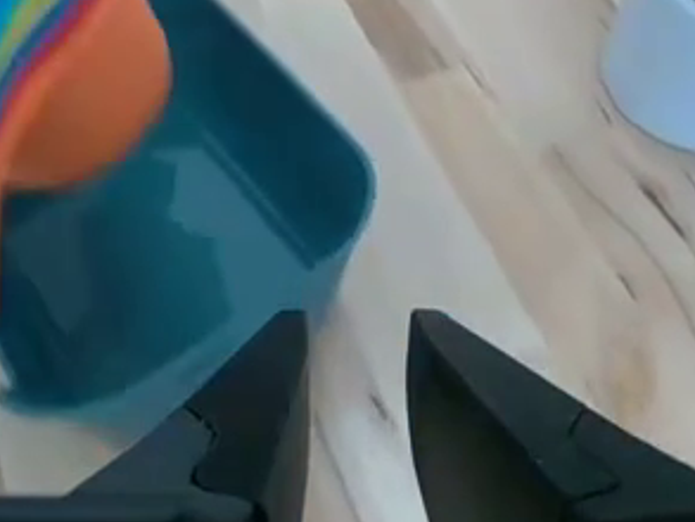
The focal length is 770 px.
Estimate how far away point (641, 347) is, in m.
0.314
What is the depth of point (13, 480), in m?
0.296
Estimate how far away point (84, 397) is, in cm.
30.9
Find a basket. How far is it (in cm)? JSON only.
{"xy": [231, 233], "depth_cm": 34.7}
